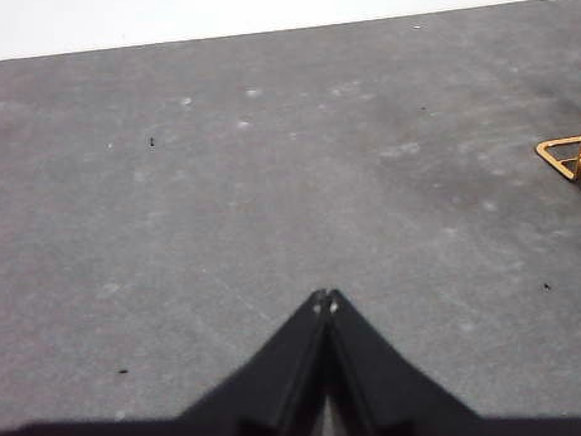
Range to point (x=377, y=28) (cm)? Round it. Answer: 69 centimeters
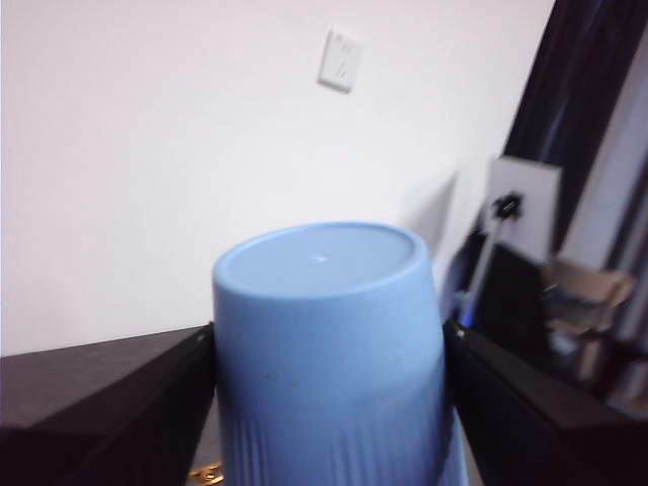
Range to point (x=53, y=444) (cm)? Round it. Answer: 7 centimeters
